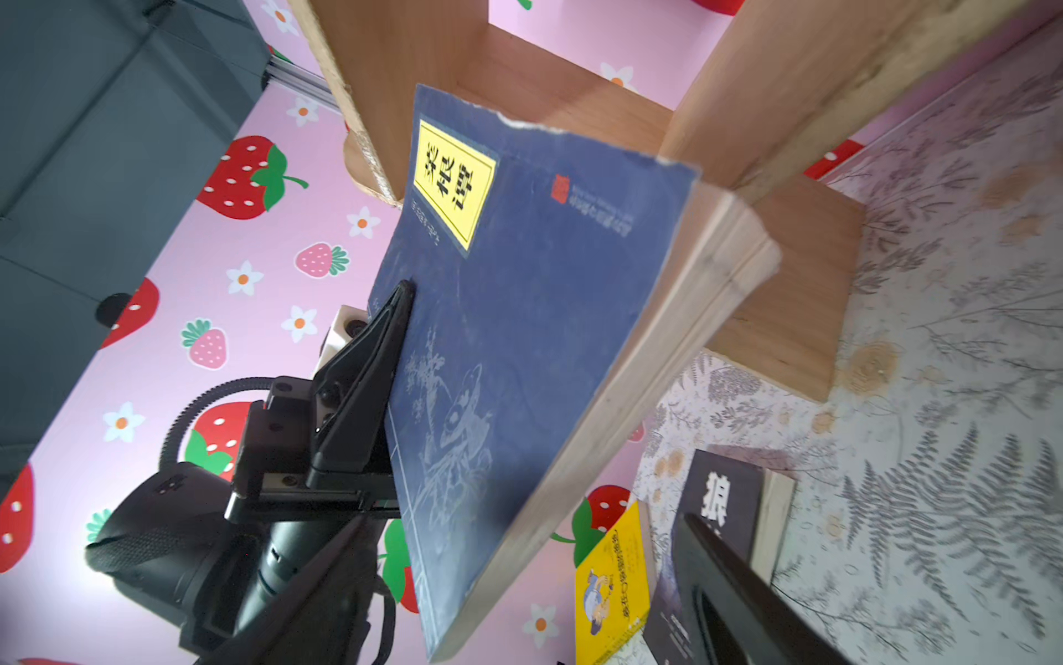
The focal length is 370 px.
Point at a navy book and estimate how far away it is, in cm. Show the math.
Pixel: (529, 245)
Opposite edges: (417, 597), (558, 131)
Size in the image = sqrt((558 - 417)^2 + (597 - 131)^2) = 487 px
Actual size ≈ 13.1 cm
Depth = focal length * actual size / size in the image = 370 * 13.1 / 487 = 10.0 cm
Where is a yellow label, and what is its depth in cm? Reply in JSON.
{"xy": [455, 169], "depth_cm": 14.9}
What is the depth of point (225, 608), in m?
0.205
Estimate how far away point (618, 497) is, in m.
0.688
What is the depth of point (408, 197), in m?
0.206
